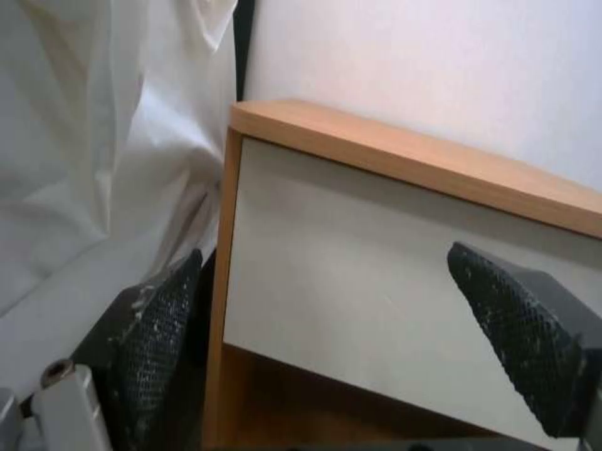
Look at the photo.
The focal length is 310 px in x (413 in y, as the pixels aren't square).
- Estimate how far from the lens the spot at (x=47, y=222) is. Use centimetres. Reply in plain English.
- Looking through the camera, the spot at (x=47, y=222) is about 17.5 centimeters away.
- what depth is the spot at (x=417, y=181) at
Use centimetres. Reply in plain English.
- The z-distance from the camera to the spot at (x=417, y=181) is 23.1 centimeters.
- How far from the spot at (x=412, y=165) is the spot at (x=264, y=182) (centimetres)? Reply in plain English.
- A string stretched from the spot at (x=264, y=182) to the spot at (x=412, y=165) would measure 11.9 centimeters.
